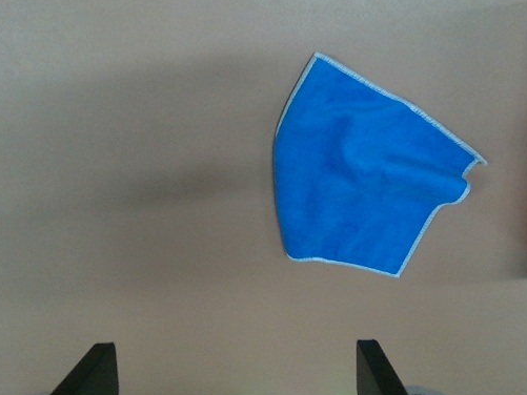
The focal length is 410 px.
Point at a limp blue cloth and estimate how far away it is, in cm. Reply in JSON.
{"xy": [366, 166], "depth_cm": 45.3}
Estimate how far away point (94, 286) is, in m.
0.56
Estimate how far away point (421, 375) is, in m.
0.60
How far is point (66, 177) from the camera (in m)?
0.49
